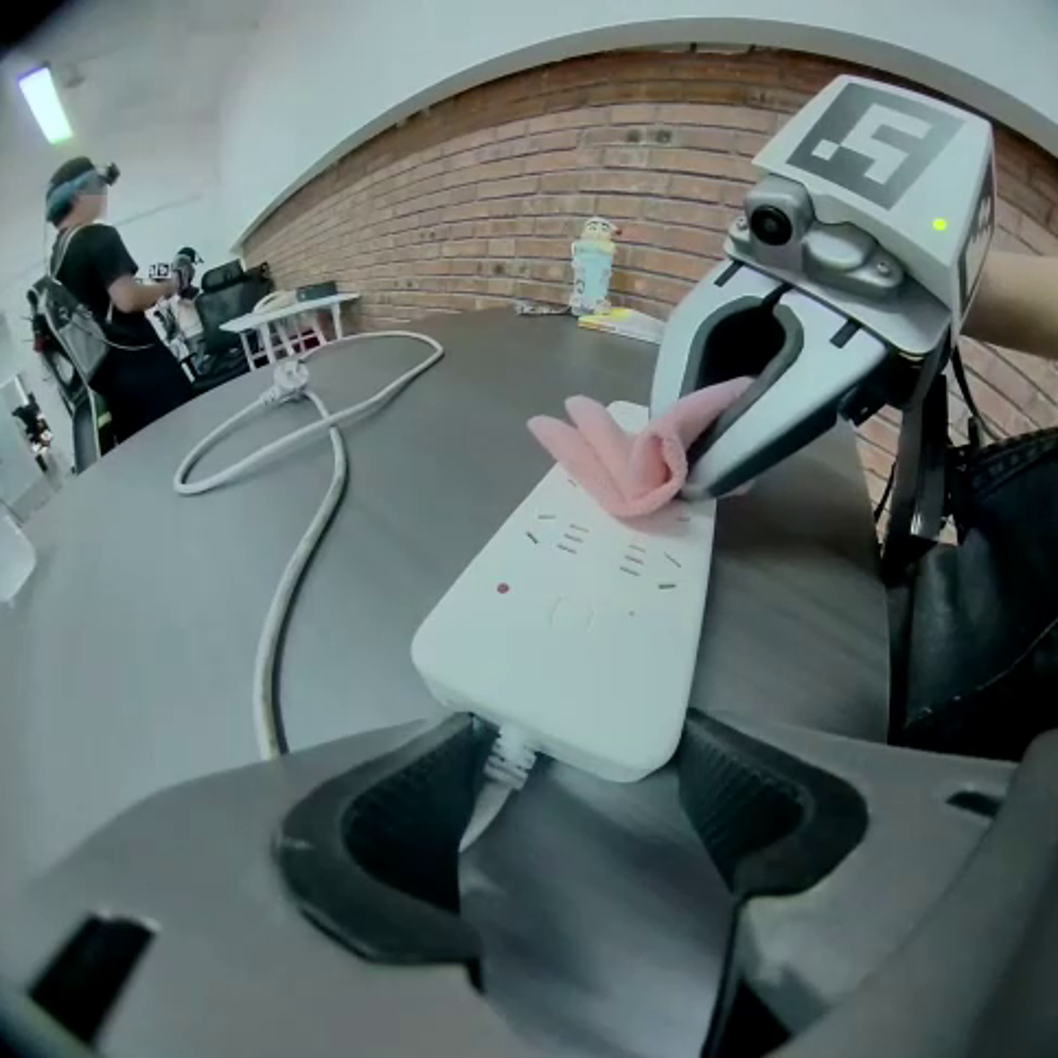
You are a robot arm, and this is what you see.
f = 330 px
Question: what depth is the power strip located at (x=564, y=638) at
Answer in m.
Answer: Around 0.102 m.

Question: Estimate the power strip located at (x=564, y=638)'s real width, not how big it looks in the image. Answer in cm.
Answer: Roughly 8.6 cm.

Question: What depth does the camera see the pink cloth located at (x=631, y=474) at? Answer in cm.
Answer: It's 13.5 cm away.

